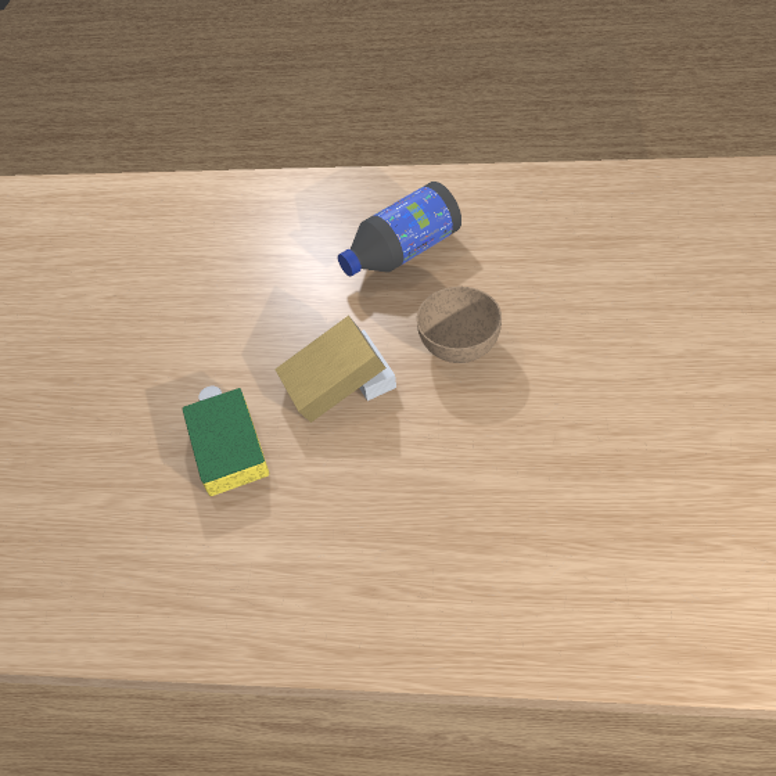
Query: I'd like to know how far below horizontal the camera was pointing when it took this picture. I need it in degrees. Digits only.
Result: 52
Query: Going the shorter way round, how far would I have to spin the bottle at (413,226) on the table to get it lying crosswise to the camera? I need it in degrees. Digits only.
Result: 38
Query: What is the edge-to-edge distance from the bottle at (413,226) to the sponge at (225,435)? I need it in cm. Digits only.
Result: 19.9
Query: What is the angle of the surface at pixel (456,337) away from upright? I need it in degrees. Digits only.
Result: 90
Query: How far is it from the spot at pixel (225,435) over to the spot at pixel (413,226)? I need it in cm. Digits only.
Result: 33.5
